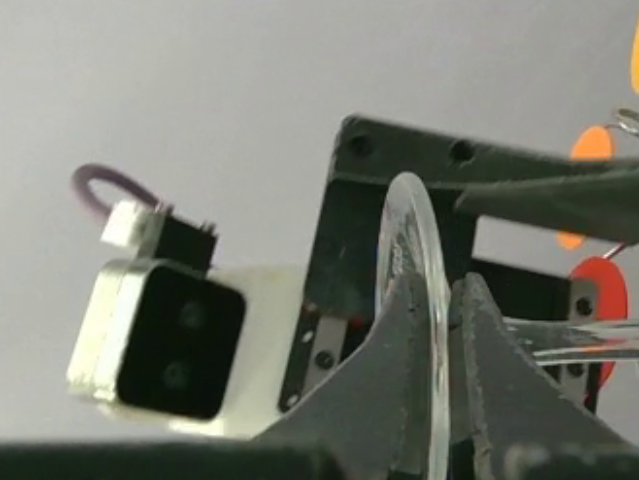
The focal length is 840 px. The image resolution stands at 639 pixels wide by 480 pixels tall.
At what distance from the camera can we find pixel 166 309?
25.5 centimetres

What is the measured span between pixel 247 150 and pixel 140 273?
1.743ft

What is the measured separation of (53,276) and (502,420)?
74.9cm

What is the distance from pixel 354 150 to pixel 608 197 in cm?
8.4

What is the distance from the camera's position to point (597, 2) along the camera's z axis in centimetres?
75.8

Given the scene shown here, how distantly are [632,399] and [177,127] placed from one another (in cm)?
50.5

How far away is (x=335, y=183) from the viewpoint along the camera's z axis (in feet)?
0.874

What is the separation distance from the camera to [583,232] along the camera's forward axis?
24.5 centimetres

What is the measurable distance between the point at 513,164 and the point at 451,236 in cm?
3.7

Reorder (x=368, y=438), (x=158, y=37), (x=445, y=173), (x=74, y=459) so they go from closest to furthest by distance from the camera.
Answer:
(x=74, y=459) < (x=368, y=438) < (x=445, y=173) < (x=158, y=37)

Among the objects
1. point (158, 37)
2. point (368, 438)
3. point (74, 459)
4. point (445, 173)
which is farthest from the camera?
point (158, 37)

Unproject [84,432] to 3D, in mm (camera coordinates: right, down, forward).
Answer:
(-205, 171, 804)

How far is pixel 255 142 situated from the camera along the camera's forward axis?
775mm

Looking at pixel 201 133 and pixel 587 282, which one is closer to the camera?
pixel 587 282

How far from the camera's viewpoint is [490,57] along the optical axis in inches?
30.12

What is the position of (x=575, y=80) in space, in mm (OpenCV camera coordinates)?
(244, -151, 767)

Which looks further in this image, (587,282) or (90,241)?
(90,241)

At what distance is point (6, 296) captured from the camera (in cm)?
79.1

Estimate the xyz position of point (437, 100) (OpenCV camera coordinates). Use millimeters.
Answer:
(112, -130, 770)

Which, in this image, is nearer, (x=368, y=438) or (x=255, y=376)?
(x=368, y=438)

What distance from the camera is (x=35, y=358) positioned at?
0.797 meters

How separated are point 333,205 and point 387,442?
19.0 centimetres

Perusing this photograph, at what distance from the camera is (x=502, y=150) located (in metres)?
0.240
